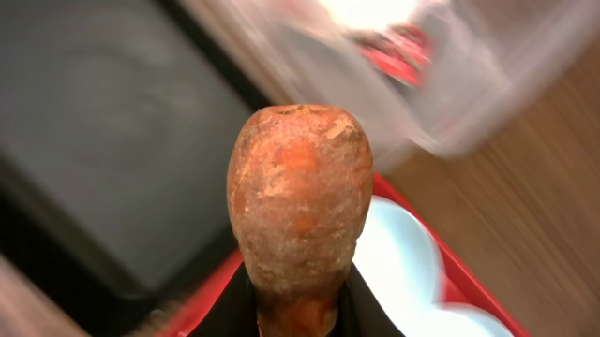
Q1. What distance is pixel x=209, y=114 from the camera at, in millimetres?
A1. Pixel x=209, y=114 sits about 238 mm away.

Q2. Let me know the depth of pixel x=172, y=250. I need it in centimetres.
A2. 23.0 cm.

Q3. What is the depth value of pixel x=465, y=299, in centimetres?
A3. The camera is 28.2 cm from pixel x=465, y=299.

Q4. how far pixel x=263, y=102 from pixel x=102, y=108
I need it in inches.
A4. Somewhere around 4.7 in.

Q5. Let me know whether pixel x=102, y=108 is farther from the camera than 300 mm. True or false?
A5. False

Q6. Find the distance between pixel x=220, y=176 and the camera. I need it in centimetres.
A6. Roughly 23.9 cm.

